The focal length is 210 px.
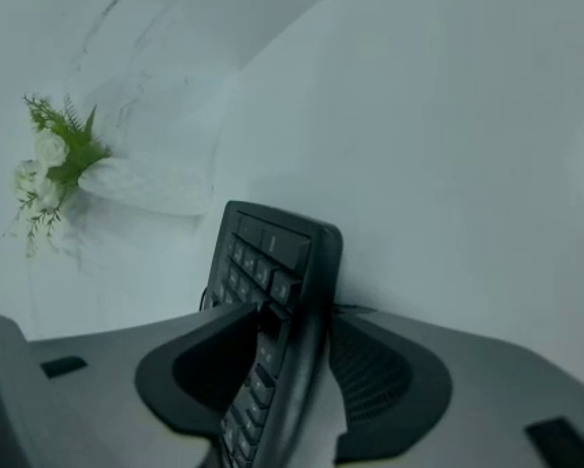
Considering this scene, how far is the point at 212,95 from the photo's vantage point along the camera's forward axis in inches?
13.89

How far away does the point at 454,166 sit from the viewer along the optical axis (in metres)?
0.08

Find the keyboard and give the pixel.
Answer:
(278, 267)

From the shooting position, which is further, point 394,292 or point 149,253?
point 149,253

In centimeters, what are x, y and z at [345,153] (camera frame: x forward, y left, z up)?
(12.8, -3.6, 5.3)

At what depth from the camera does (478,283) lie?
0.222 ft

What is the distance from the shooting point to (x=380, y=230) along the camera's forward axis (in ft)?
0.35

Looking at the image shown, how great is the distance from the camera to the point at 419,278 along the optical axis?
0.09 m

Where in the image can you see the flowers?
(52, 166)

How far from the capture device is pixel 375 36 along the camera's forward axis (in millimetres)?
107

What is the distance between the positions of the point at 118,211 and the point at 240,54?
41.8cm

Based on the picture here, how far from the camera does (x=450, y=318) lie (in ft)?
0.24

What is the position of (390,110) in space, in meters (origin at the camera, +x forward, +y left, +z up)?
(0.102, -0.059, 0.072)

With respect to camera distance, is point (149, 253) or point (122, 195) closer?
point (122, 195)

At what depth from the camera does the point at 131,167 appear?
26.5 cm

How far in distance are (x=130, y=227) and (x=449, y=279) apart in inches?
17.59

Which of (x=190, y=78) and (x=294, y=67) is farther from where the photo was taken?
(x=190, y=78)

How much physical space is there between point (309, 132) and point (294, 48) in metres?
0.15

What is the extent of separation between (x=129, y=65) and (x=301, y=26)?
0.32 metres
